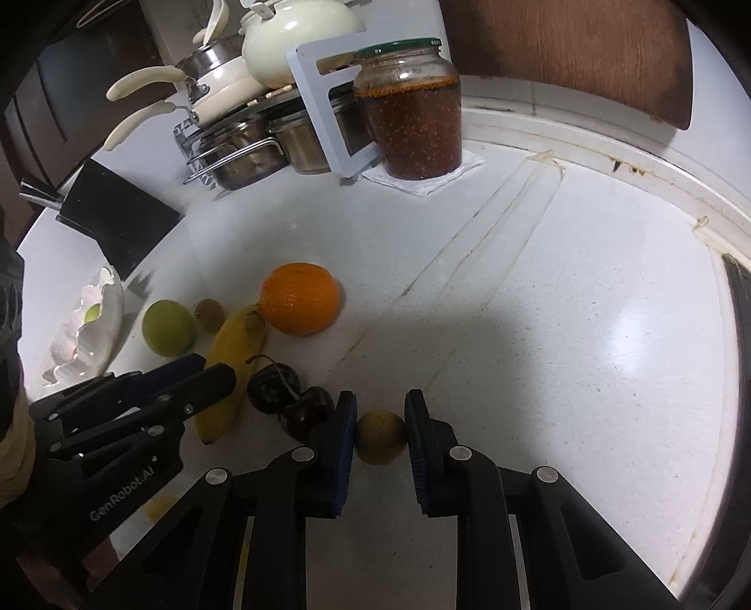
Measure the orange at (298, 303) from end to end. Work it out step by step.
Actual size ≈ 4.4 cm
Endpoints: (292, 335), (308, 263)
Size in pixels = sqrt((308 - 292)^2 + (335 - 263)^2) = 74 px
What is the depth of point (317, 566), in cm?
9.7
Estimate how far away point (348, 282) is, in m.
0.200
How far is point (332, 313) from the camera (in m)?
0.166
